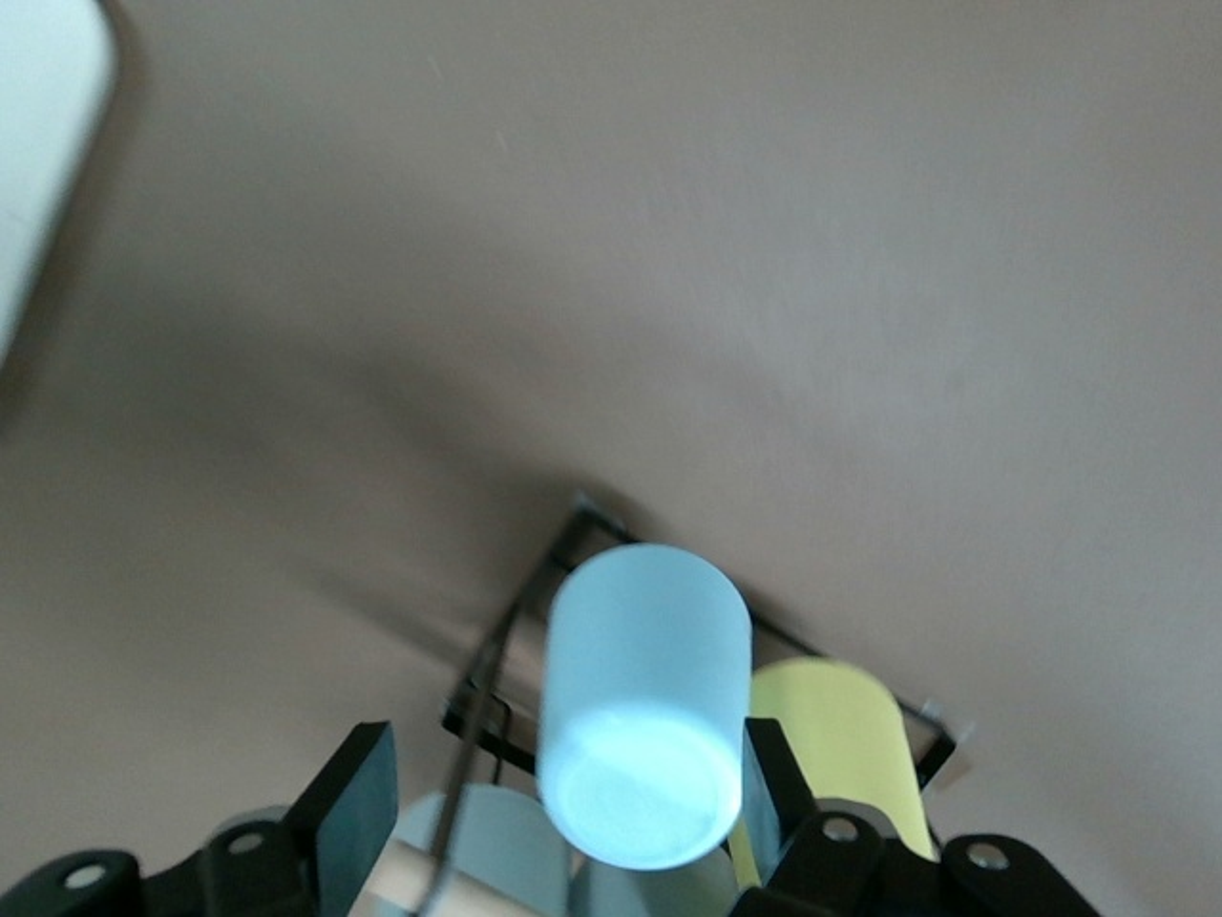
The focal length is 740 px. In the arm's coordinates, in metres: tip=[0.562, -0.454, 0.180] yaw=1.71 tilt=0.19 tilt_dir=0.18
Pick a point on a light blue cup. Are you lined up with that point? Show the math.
Light blue cup: at (646, 679)
Going straight down, the gripper lands at: (584, 564)
Gap right in the picture: about 0.018 m
Gap up in the picture: about -0.013 m
Picture right, in the arm's axes = (cos(yaw), sin(yaw)) = (cos(1.71), sin(1.71)) = (-0.139, 0.990)
Picture up, in the arm's axes = (-sin(yaw), cos(yaw)) = (-0.990, -0.139)
Move = gap right * picture right + gap up * picture up = 0.018 * (-0.139, 0.990) + (-0.013) * (-0.990, -0.139) = (0.010, 0.020) m
New position = tip + move = (0.562, -0.454) + (0.010, 0.020) = (0.572, -0.434) m
Distance to move = sqrt(0.010^2 + 0.020^2) = 0.022 m
Lined up (within 0.02 m)? 0.022 >= 0.02, so no
